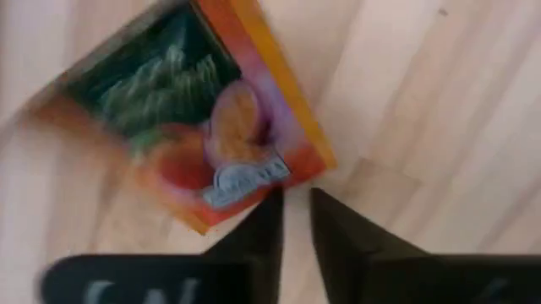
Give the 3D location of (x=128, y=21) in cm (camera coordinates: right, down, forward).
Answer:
(-4.6, -4.3, 8.8)

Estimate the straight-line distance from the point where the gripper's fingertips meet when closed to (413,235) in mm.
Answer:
49

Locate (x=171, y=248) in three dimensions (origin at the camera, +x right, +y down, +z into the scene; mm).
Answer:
(-43, 40, 116)

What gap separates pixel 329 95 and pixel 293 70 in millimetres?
15

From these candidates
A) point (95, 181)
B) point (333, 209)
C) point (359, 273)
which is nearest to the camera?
point (359, 273)

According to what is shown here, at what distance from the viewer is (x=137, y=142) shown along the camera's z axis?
3.62 inches

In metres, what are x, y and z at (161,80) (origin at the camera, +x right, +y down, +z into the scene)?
(-0.035, -0.023, 0.085)

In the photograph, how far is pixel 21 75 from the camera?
97 mm

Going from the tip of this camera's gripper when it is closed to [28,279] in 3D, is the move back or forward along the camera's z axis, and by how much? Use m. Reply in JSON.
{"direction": "forward", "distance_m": 0.018}

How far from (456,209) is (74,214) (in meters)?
0.153

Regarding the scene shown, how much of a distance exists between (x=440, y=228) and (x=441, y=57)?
0.065 meters

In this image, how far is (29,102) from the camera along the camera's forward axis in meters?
0.100

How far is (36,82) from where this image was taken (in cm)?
9.8

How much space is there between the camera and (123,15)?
8.9cm

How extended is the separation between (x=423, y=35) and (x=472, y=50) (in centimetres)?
1.7

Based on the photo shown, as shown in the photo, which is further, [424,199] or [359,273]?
[424,199]

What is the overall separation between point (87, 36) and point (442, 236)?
0.495 ft

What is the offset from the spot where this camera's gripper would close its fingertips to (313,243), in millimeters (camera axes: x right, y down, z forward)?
(6, 16, -1)

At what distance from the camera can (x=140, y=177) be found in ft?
0.318

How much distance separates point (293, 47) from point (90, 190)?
9.3 cm

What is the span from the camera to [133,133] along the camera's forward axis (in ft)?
0.298

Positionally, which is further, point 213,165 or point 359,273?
point 213,165

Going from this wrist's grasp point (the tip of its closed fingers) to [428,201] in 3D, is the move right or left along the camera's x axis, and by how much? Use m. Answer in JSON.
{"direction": "right", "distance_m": 0.050}

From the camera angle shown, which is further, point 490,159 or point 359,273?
point 490,159

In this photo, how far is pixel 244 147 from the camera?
0.091 m

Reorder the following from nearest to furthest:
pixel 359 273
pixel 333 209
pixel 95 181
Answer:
pixel 359 273
pixel 333 209
pixel 95 181

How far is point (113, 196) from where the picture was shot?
0.105 metres
